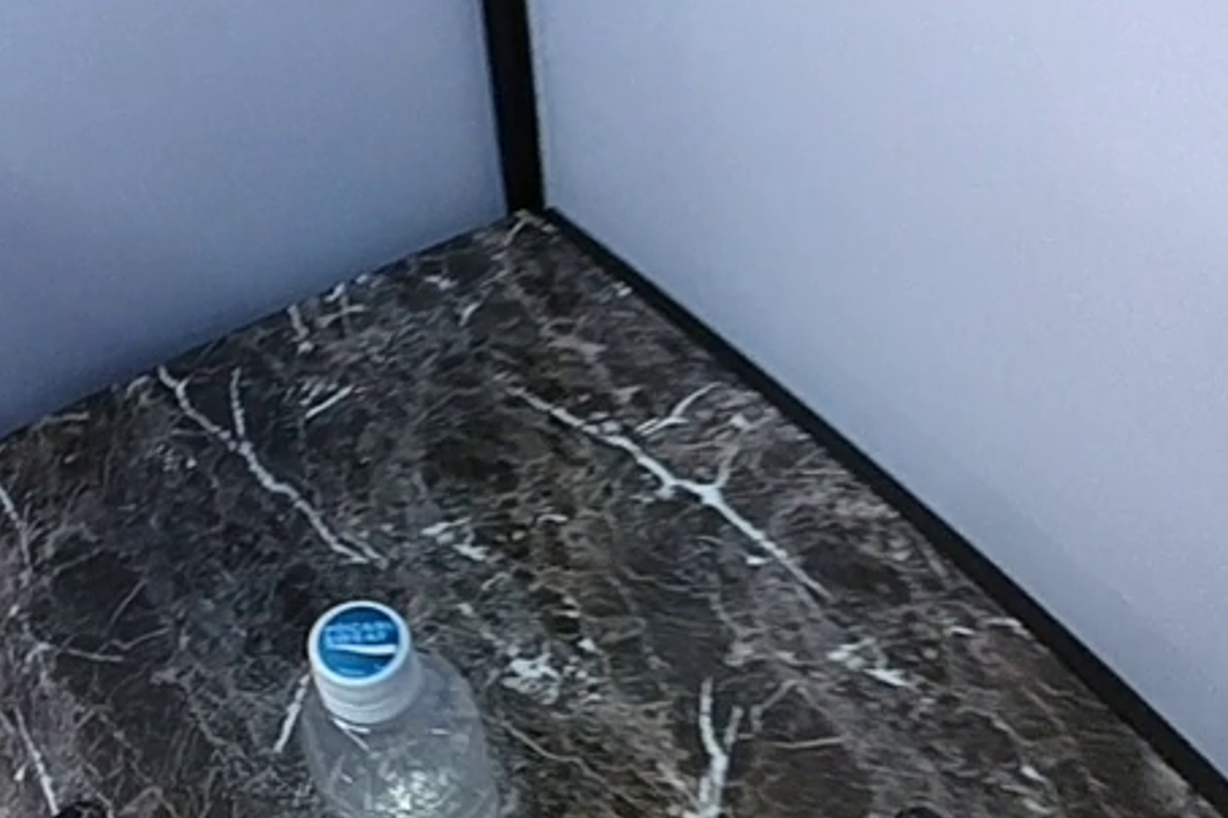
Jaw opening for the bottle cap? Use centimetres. 2.8 centimetres
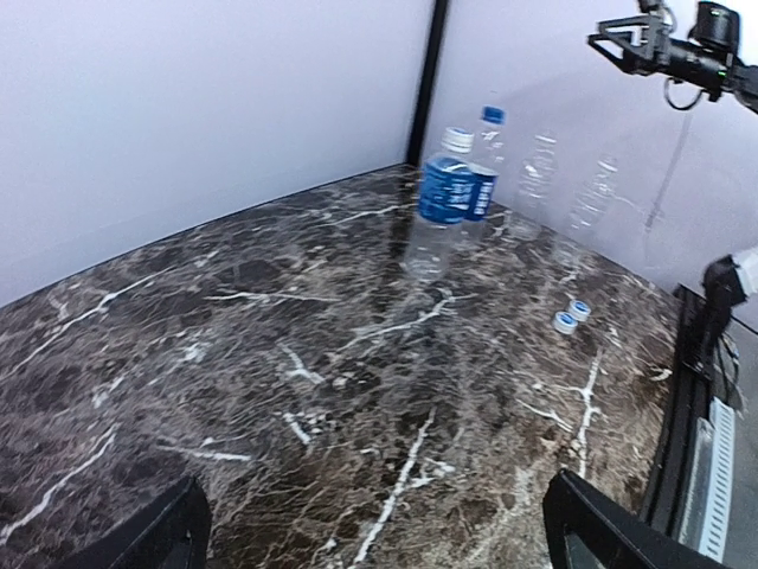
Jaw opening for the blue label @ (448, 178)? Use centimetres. 6.2 centimetres
